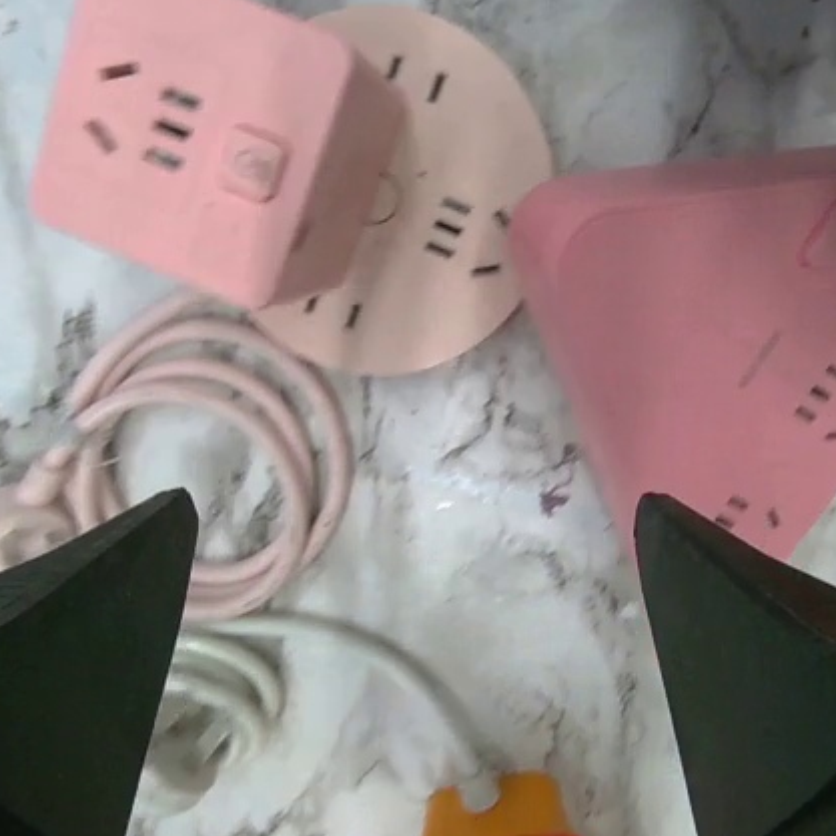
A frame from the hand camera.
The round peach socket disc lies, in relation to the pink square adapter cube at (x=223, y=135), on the right side of it in the image.
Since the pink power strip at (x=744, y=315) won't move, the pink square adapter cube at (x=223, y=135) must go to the right in the image to meet it.
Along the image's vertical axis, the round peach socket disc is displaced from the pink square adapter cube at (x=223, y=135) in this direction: down.
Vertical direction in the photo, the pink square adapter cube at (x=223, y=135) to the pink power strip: down.
